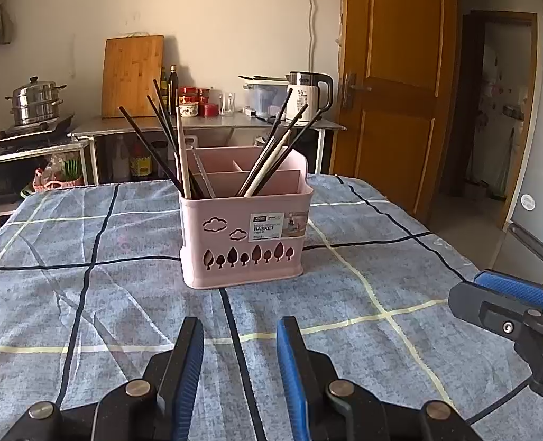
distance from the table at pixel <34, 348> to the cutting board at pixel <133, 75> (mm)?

1552 mm

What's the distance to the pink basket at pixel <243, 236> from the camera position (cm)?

35.9 cm

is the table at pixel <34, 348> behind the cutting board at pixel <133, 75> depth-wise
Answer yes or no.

no

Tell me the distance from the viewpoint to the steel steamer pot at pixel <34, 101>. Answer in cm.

109.9 cm

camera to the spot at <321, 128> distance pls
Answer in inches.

55.3 in

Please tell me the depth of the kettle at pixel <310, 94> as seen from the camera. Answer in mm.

1347 mm

